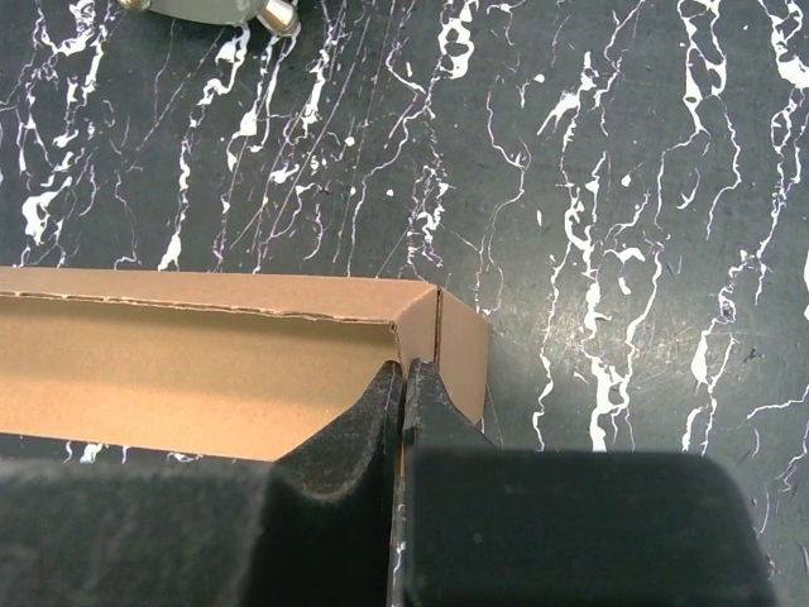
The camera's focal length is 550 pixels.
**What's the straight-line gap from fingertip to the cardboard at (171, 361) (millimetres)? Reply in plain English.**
The Euclidean distance from the gripper fingertips to the cardboard at (171, 361) is 93 mm.

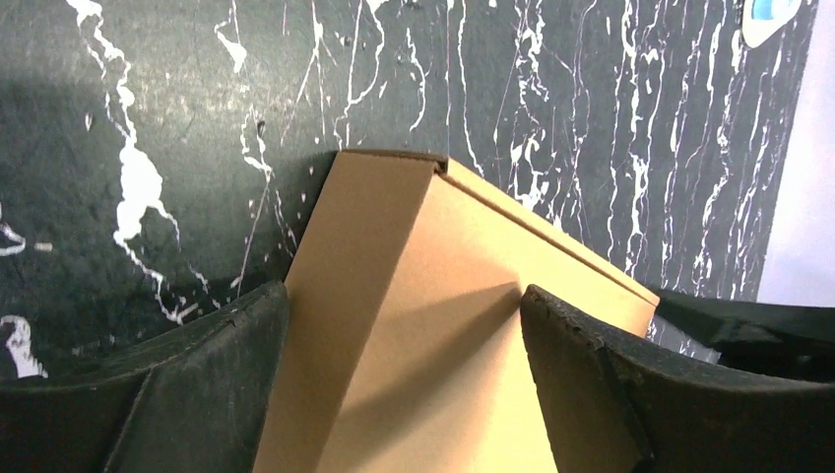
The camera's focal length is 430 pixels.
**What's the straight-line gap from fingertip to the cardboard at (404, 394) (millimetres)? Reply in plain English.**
The Euclidean distance from the gripper fingertips to the cardboard at (404, 394) is 36 mm.

